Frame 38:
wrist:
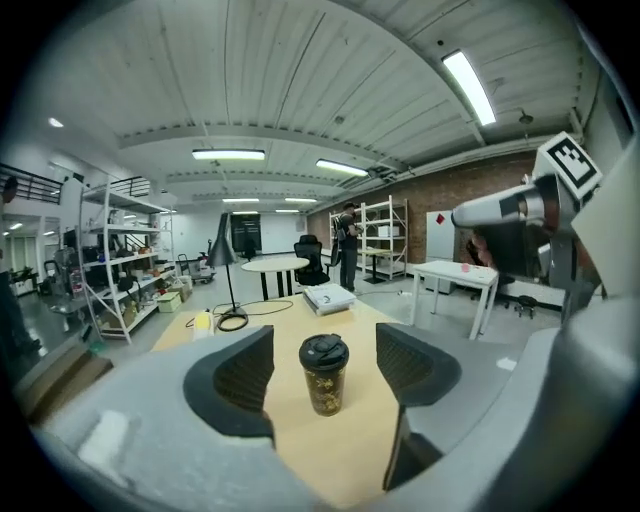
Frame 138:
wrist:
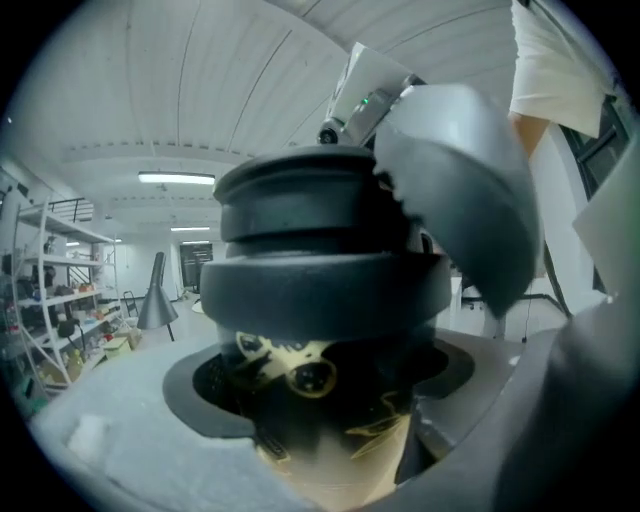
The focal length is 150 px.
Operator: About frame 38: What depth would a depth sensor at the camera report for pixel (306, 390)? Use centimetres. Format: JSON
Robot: {"answer_cm": 30.5}
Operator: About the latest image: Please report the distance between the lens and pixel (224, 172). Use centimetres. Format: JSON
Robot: {"answer_cm": 207.5}
